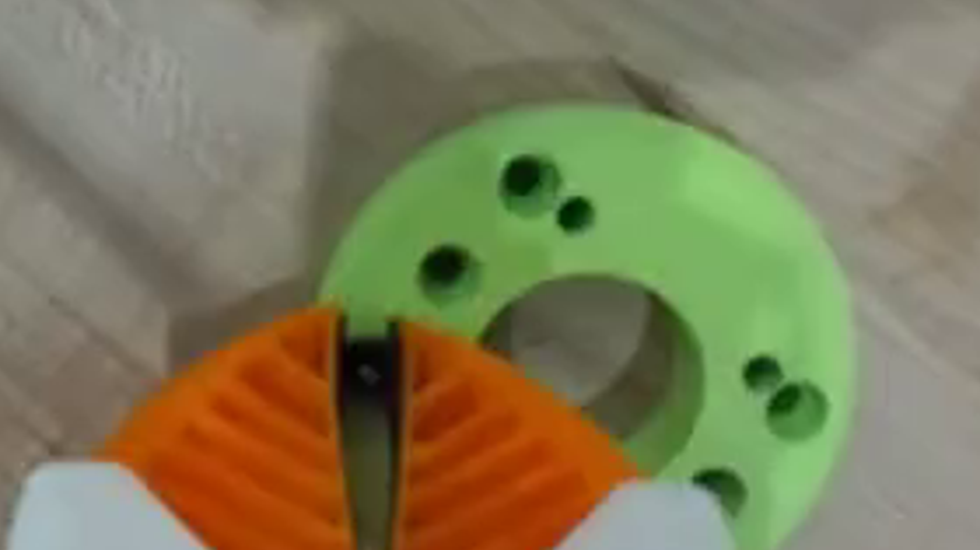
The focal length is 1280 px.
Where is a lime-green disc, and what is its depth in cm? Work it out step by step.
Pixel: (558, 190)
Edges: (416, 156), (849, 422)
Span in pixels = sqrt((849 - 416)**2 + (422 - 156)**2) = 508 px
Real span ~ 8.2 cm
Depth = focal length * real span / span in pixels = 1280 * 8.2 / 508 = 20.7 cm
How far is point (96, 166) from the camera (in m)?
0.215
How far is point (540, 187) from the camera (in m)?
0.202
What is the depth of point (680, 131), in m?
0.196
